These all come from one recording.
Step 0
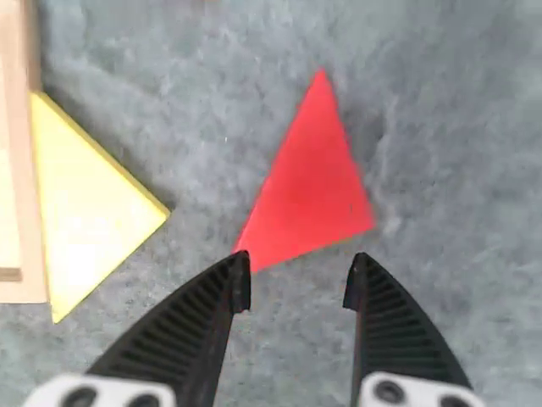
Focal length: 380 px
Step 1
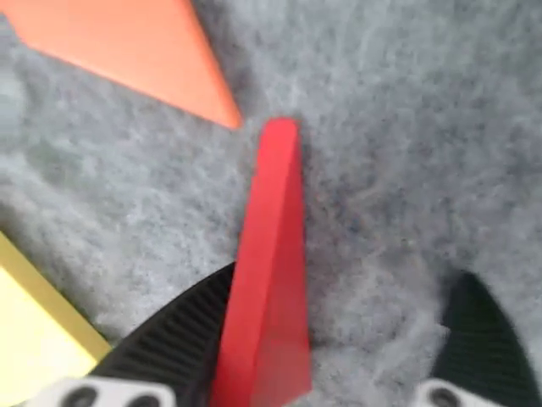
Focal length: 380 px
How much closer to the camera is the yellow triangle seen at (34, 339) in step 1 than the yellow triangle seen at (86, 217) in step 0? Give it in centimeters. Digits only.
3.3
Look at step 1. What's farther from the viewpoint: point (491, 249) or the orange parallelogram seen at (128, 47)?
point (491, 249)
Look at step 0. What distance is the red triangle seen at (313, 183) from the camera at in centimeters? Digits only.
16.4
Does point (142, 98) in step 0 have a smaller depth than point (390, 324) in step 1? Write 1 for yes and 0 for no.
0
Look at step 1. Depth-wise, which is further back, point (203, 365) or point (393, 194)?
point (393, 194)
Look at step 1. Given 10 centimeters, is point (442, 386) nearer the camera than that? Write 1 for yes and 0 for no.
1
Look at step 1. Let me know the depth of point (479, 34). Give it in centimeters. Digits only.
8.5
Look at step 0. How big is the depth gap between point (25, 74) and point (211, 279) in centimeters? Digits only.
3.4
